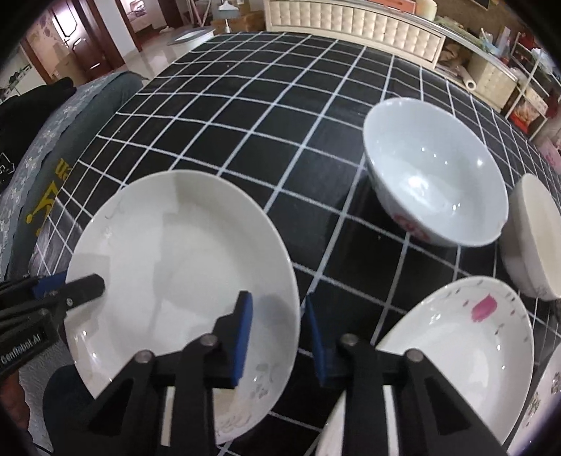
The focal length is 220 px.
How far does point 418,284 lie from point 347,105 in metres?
0.184

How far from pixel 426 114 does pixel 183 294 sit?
0.220 m

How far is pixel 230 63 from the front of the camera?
0.259 metres

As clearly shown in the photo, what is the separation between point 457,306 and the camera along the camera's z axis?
0.332 ft

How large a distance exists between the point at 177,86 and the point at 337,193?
0.276 meters

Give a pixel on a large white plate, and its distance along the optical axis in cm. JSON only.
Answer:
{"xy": [179, 280], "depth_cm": 13.6}

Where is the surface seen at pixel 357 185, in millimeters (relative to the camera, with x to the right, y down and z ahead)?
(59, -33, 162)

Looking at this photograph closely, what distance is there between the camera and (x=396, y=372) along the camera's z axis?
0.060 meters

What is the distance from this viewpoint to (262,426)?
0.099m

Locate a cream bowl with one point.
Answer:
(537, 236)

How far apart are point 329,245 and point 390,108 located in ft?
0.349

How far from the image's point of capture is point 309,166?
0.171 metres

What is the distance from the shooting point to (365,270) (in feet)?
0.449

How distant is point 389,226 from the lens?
148 millimetres

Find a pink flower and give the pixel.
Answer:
[485, 309]

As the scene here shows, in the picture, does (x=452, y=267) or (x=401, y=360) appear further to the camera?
(x=452, y=267)

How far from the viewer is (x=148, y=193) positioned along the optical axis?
142 millimetres

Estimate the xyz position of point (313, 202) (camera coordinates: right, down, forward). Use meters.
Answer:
(0.024, -0.018, 0.158)

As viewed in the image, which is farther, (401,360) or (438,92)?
(438,92)

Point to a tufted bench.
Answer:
(353, 27)

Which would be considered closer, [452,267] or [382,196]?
[382,196]
